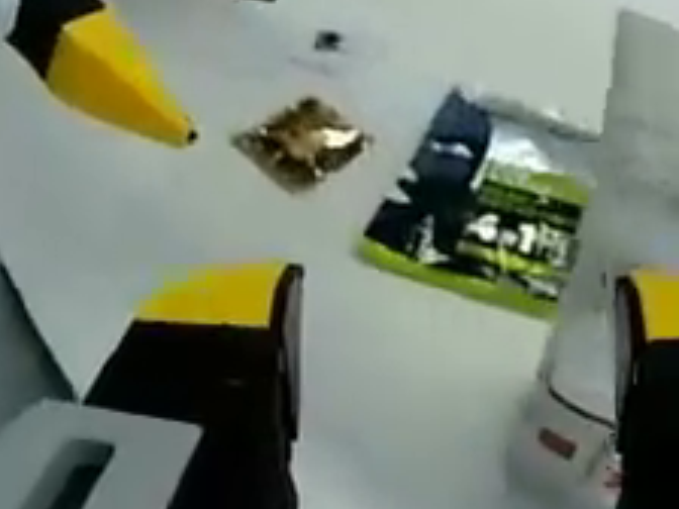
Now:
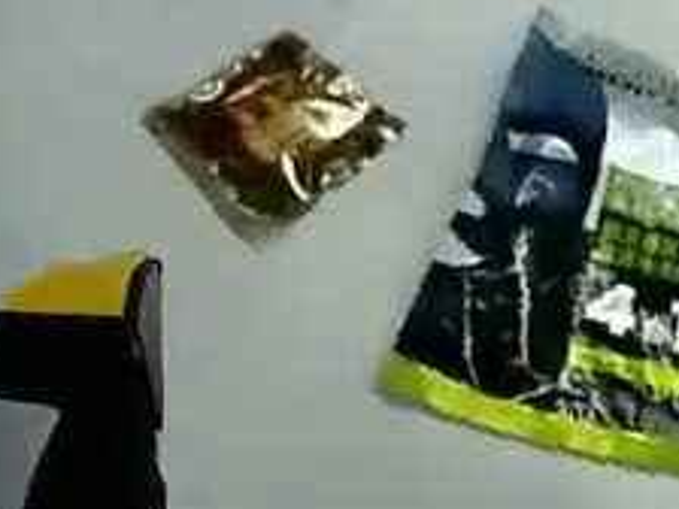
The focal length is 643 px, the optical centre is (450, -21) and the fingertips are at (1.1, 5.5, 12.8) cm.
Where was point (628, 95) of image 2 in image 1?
[507, 123]
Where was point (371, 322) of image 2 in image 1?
[353, 226]
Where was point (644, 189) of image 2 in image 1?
[510, 170]
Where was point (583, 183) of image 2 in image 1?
[473, 166]
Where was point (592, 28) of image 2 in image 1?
[489, 90]
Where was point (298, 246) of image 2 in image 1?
[316, 195]
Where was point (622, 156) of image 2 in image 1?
[499, 153]
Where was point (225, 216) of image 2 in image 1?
[278, 183]
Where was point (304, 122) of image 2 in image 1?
[320, 140]
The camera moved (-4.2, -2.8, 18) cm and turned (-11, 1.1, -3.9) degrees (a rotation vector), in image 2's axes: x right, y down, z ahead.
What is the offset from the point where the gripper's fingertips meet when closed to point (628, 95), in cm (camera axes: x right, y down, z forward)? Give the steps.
Match in image 1: (507, 123)
Lens distortion: small
Corrected for the turn = (507, 123) rotated by (11, -1.1, 3.9) degrees = (488, 0)
Shift in x = 488 − 628 = -140 px
Pixels from centre = 488 − 450 = 38 px
Depth = (focal length × move right − pixels from centre × move ahead) ÷ shift = (643 × (-4.2) − 38 × 18) ÷ (-140) = (-2700.6 − 684) ÷ (-140) = -3384.6 ÷ (-140) = 24.2 cm
Right of the camera ≈ 6.9 cm
Down from the camera ≈ 4.5 cm
Offset = (right, down, depth) − fingertips = (6.9, 4.5, 24.2) − (1.1, 5.5, 12.8) = (5.8, -1.0, 11.4) cm
Between the fingers? no
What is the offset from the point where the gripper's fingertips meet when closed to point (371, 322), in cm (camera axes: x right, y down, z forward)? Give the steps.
Match in image 1: (353, 226)
Lens distortion: large, but it mostly cancels out here
Corrected for the turn = (353, 226) rotated by (11, -1.1, 3.9) degrees = (334, 86)
Shift in y = 86 − 322 = -236 px
Pixels from centre = 86 − (-21) = 107 px
Depth = (focal length × move down − pixels from centre × move ahead) ÷ shift = (643 × (-2.8) − 107 × 18) ÷ (-236) = (-1800.4 − 1926) ÷ (-236) = -3726.4 ÷ (-236) = 15.8 cm
Right of the camera ≈ -2.2 cm
Down from the camera ≈ 9.5 cm
Offset = (right, down, depth) − fingertips = (-2.2, 9.5, 15.8) − (1.1, 5.5, 12.8) = (-3.3, 4.0, 3.0) cm
Between the fingers? no
